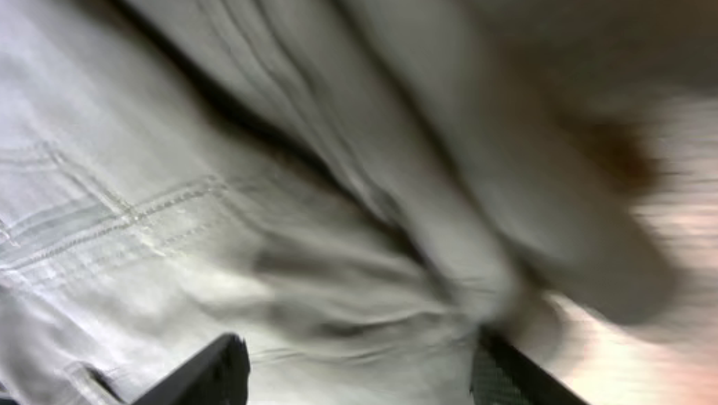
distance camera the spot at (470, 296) Roughly 118 mm.
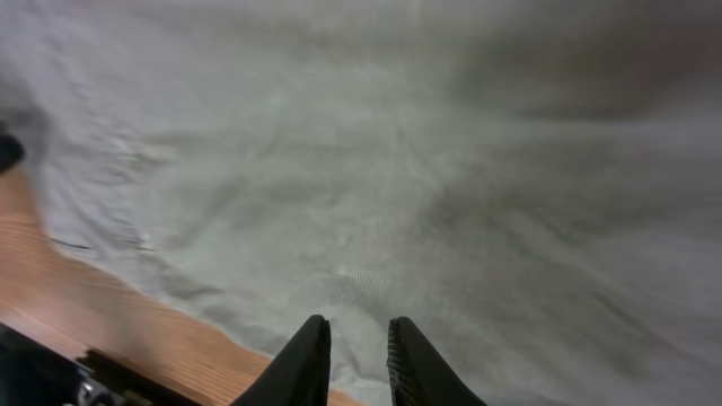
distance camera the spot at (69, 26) Roughly 222 mm.
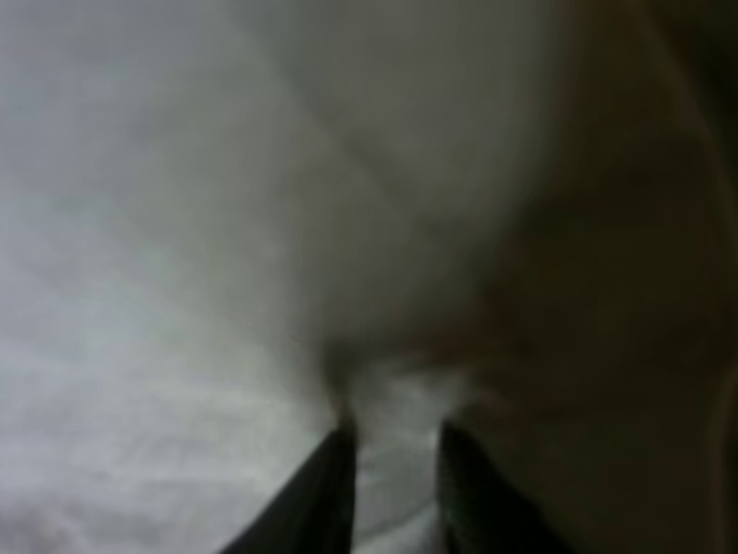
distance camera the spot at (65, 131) Roughly 86 mm.
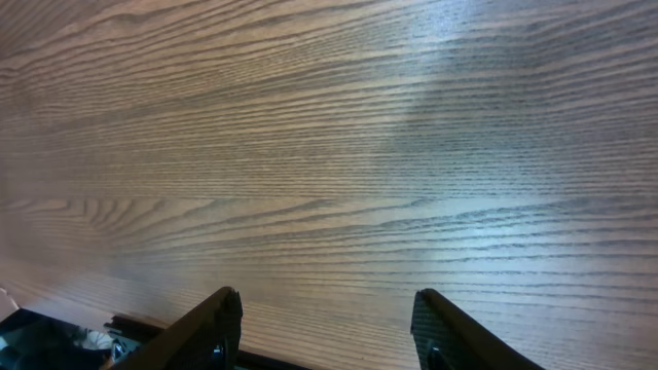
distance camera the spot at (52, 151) Roughly 375 mm.
